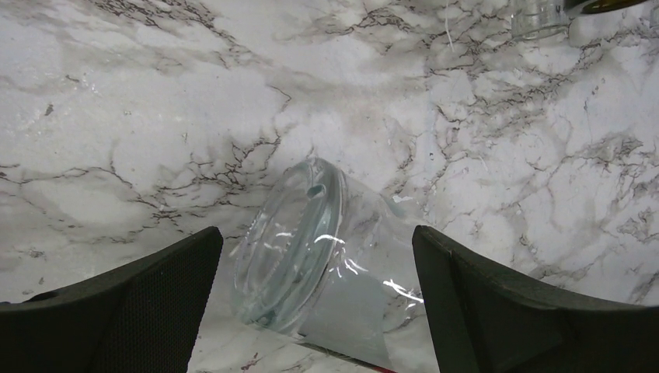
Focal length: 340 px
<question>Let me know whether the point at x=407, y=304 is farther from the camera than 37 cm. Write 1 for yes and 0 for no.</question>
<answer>0</answer>
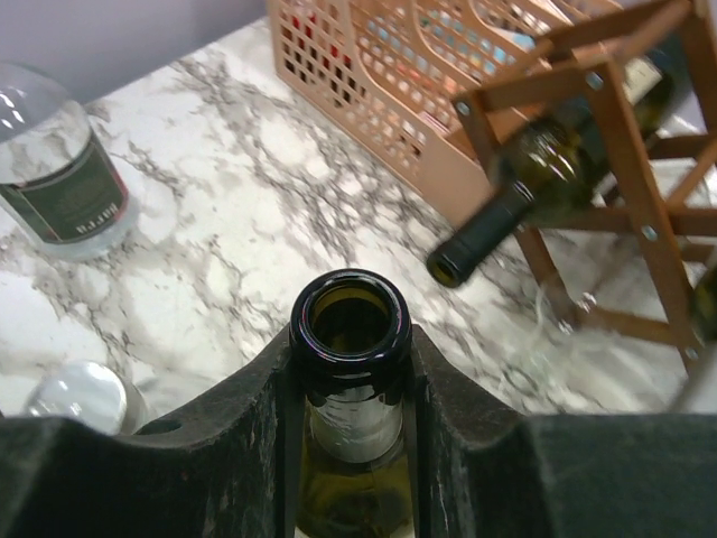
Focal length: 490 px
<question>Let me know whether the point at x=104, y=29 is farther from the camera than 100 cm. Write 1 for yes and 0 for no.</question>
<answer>0</answer>
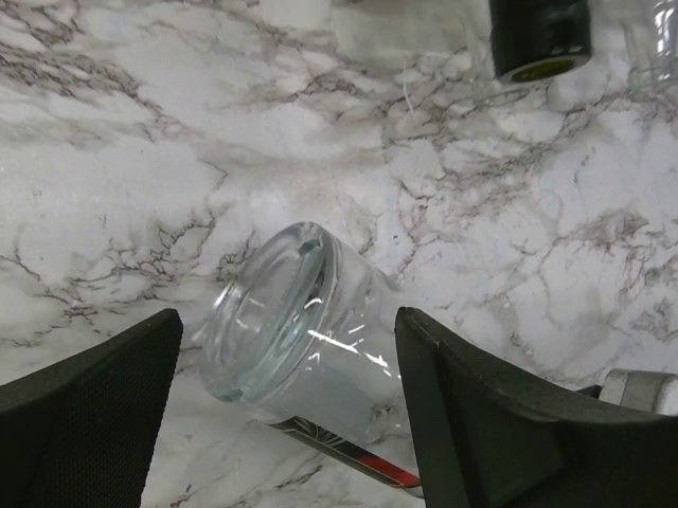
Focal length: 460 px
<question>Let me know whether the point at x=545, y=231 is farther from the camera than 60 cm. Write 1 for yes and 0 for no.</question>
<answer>0</answer>
